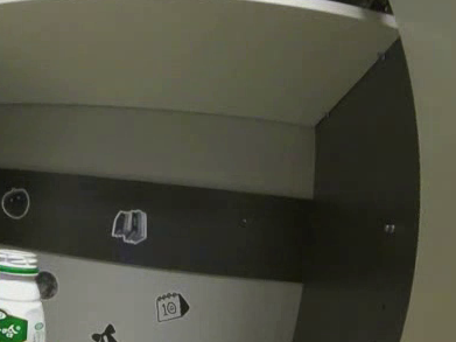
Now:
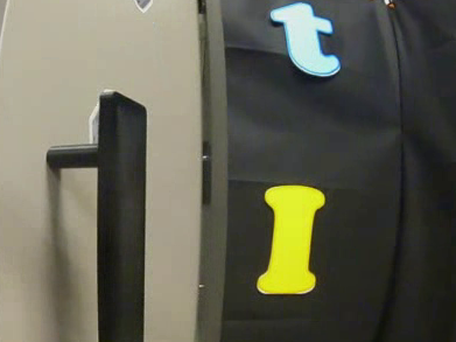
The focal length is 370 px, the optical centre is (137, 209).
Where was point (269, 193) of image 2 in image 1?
hidden
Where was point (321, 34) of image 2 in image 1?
hidden
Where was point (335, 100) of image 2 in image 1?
hidden
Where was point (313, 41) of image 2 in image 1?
hidden
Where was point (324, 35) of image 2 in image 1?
hidden
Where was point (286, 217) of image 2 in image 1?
hidden
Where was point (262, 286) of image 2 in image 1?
out of view
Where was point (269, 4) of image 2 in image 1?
hidden
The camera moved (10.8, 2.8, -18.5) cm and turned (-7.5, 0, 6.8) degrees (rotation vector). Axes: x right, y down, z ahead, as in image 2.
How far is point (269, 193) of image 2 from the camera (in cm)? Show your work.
Same point in image 1: hidden, so can't triangulate
Depth ≈ 88.2 cm
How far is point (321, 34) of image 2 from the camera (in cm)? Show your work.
Same point in image 1: hidden, so can't triangulate
Depth ≈ 83.3 cm
